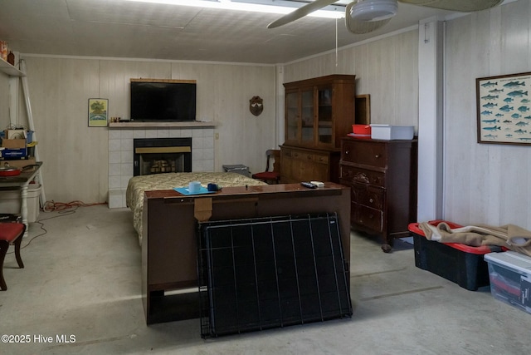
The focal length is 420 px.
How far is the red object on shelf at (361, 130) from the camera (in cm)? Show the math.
Endpoints: (352, 129), (370, 130)
Physical span: about 21.4 cm
Span in the image = sqrt((370 - 352)^2 + (130 - 129)^2) = 18 px
Distance = focal length * physical span / span in the image = 420 * 21.4 / 18 = 499.3 cm
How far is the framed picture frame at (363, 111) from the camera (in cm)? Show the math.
Endpoints: (362, 94), (362, 124)
Physical span: about 38.4 cm
Span in the image = 124 - 94 = 30 px
Distance = focal length * physical span / span in the image = 420 * 38.4 / 30 = 537.6 cm
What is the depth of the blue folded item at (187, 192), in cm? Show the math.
Endpoints: (179, 193), (214, 191)
Physical span: about 23.7 cm
Span in the image = sqrt((214 - 179)^2 + (193 - 191)^2) = 35 px
Distance = focal length * physical span / span in the image = 420 * 23.7 / 35 = 284.4 cm
